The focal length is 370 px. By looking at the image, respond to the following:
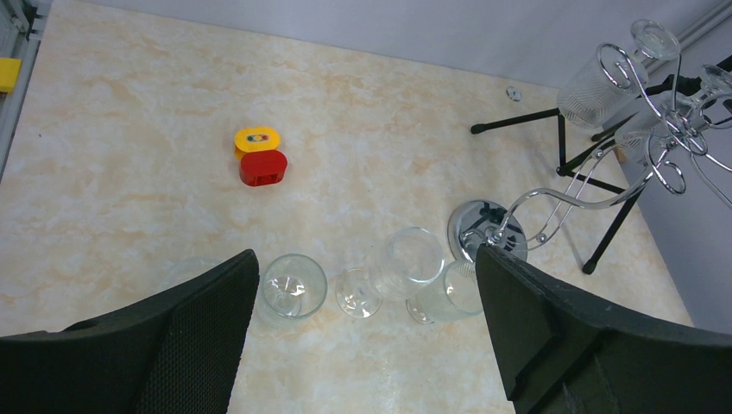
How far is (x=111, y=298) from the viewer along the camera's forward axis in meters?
0.413

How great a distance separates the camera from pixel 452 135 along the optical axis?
71.4 centimetres

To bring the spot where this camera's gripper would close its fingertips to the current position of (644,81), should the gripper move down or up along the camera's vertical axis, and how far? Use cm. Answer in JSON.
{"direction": "up", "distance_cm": 14.9}

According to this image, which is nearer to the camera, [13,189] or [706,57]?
[13,189]

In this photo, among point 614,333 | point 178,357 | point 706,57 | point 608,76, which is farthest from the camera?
point 706,57

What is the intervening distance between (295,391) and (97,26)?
593 millimetres

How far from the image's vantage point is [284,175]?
553 mm

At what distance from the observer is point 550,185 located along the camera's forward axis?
751 mm

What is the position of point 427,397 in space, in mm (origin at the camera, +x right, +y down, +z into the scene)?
(73, 251, 489)

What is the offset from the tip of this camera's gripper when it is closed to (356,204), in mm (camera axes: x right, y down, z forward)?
(-23, -23, 426)

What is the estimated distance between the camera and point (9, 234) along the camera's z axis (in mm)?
405

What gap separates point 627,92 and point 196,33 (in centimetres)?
62.1

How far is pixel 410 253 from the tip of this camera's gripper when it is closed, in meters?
0.220

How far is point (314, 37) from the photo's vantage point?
2.230 feet

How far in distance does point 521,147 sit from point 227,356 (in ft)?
2.506

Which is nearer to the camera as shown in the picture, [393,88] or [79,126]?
[79,126]

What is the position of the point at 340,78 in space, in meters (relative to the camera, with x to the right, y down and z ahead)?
(-0.057, -0.234, 0.675)

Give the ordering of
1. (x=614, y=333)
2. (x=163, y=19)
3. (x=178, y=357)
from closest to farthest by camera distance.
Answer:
(x=614, y=333)
(x=178, y=357)
(x=163, y=19)

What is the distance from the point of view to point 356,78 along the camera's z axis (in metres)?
0.689

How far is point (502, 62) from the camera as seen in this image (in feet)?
2.655

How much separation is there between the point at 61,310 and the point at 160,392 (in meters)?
0.432

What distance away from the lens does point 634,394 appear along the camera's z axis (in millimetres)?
62

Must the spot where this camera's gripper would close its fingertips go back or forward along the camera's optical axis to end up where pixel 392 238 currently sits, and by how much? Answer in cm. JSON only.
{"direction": "forward", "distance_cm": 21.5}

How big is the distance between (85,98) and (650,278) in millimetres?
1018

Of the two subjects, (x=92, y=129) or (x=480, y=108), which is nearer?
(x=92, y=129)

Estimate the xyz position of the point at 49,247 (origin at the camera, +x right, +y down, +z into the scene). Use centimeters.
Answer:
(-36.2, 4.5, 41.3)

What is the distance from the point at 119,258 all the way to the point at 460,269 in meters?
0.402
